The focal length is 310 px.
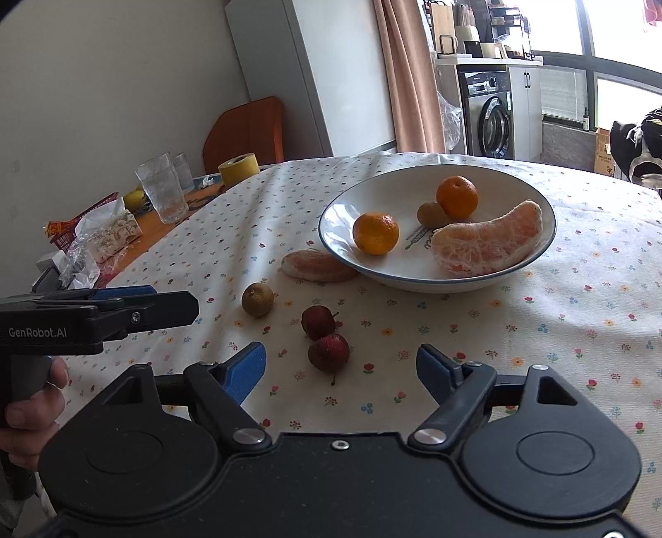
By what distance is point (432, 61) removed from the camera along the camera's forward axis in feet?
3.39

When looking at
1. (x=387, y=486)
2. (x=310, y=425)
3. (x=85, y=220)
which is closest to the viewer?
(x=387, y=486)

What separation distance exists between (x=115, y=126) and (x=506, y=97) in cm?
215.7

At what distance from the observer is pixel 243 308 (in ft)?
0.79

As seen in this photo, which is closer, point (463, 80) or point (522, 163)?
point (522, 163)

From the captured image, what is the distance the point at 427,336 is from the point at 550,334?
0.281 ft

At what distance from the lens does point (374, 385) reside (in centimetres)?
17.3

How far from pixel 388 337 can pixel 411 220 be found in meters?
0.15

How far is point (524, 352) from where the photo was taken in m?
0.16

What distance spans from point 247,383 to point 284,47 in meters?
1.15

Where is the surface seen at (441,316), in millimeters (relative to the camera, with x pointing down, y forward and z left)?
(30, 203, -70)

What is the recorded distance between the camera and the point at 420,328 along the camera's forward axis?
0.20 metres

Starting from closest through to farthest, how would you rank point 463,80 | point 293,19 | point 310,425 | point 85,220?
point 310,425, point 85,220, point 293,19, point 463,80

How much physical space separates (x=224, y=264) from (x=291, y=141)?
0.96 m

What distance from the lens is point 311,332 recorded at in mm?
205

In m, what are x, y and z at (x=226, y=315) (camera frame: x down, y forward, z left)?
(0.036, 0.252, 0.098)

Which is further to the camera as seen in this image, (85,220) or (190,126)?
(190,126)

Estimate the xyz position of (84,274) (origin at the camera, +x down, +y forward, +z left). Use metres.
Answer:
(0.002, 0.391, 0.438)

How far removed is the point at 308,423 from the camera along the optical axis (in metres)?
0.16

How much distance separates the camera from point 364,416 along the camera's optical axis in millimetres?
159

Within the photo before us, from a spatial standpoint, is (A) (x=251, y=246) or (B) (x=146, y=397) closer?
(B) (x=146, y=397)

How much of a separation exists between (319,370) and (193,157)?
4.423ft

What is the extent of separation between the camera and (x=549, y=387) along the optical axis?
7.2 cm
